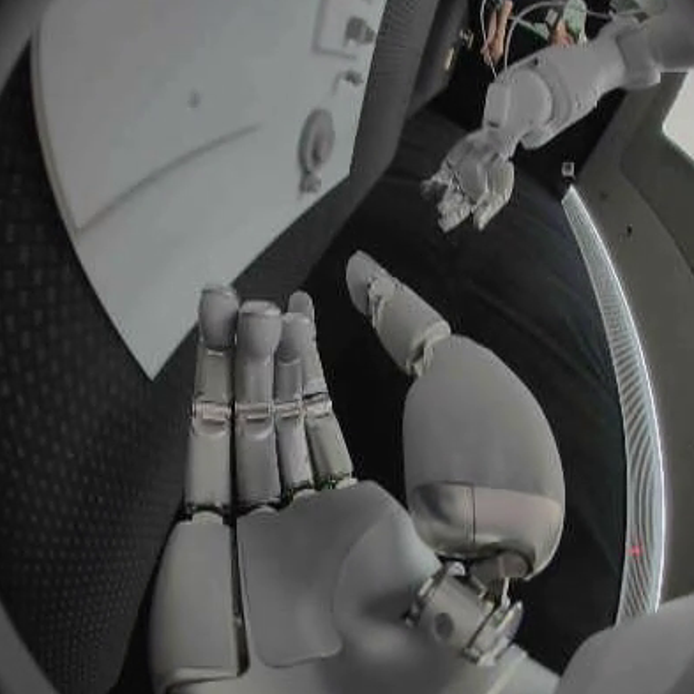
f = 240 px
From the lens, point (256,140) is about 18 cm away.
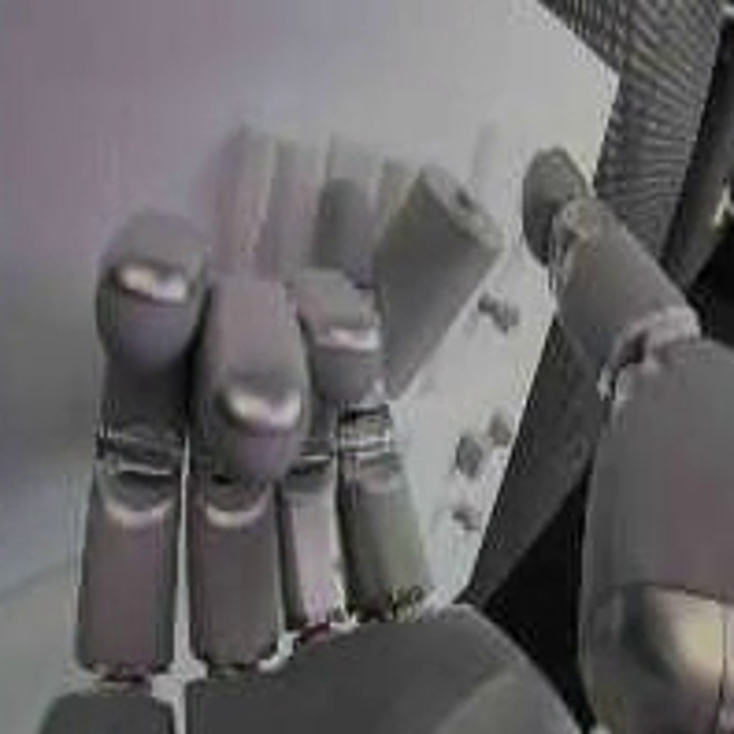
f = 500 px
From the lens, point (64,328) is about 11 cm away.
